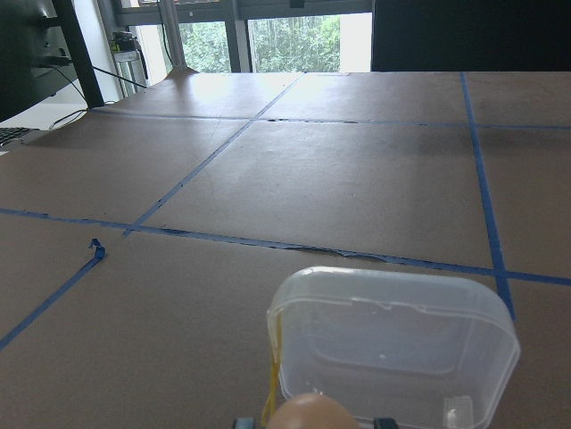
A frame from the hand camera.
[INFO] viewer distance to point (458, 153) (inches): 24
[INFO] point (401, 177) depth from viewpoint (inches): 22
[INFO] estimated 3D distance, point (431, 224) to point (401, 177) (inches): 5
[INFO] estimated depth of point (20, 270) (inches): 17
[INFO] point (431, 224) observed depth (inches): 18
[INFO] larger camera distance point (411, 216) or point (55, 407): point (411, 216)
[INFO] depth of point (395, 189) (inches): 21
[INFO] 3D dist point (395, 189) to point (458, 153) (inches): 6
